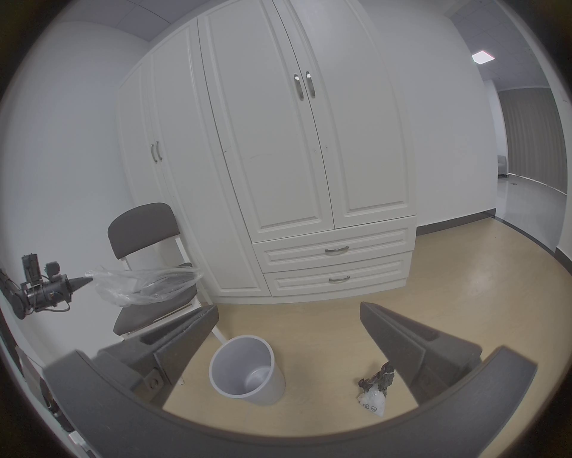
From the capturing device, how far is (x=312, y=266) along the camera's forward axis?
2.463 feet

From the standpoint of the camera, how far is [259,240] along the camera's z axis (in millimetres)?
740

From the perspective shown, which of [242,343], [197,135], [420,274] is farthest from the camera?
[420,274]

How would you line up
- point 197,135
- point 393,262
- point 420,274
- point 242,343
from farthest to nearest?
point 420,274 > point 393,262 > point 197,135 > point 242,343

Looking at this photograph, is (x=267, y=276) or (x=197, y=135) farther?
(x=267, y=276)

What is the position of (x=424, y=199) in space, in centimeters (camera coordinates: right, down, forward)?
(116.5, -25.7, 101.9)

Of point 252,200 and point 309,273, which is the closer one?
point 252,200

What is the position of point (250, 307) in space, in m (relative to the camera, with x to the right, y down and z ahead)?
(-0.226, 0.506, 0.927)

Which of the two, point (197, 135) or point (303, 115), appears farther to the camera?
point (197, 135)

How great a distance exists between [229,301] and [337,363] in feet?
2.517

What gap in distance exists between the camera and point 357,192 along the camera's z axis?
0.590 meters

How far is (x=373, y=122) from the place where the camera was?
47.3 cm

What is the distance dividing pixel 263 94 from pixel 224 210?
0.533m

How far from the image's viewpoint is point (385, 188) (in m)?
0.563

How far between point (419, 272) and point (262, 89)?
1313mm

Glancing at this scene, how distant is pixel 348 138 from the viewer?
0.515 metres

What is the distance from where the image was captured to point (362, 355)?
1.621ft

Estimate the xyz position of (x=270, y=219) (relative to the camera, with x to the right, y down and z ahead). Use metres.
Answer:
(-0.070, -0.046, 0.691)

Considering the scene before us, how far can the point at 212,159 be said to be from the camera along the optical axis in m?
0.615

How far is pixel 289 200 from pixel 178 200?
1.961 ft

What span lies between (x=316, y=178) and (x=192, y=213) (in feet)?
2.116

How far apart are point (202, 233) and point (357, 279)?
0.868 metres

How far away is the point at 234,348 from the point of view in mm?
477
